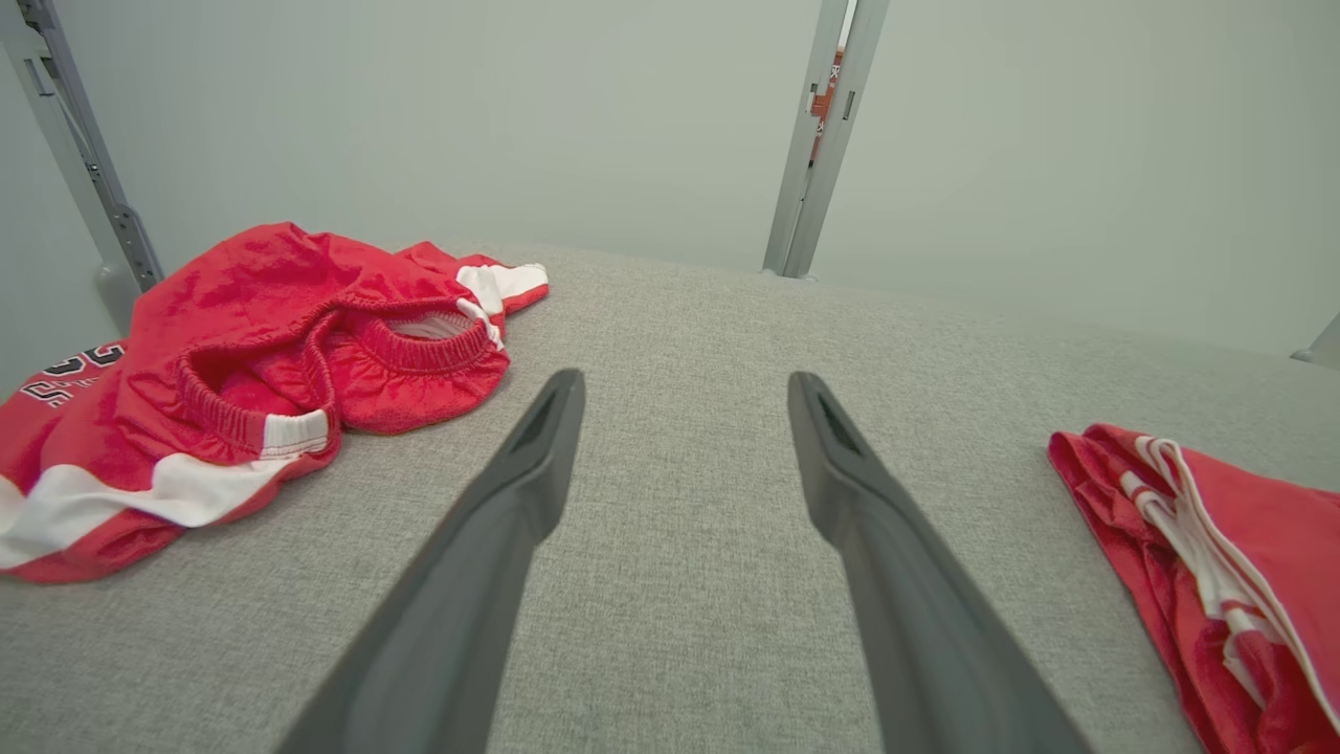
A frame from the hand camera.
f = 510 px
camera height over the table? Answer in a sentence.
The camera is at 18.7 centimeters.
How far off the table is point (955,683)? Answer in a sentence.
It's 13.3 centimeters up.
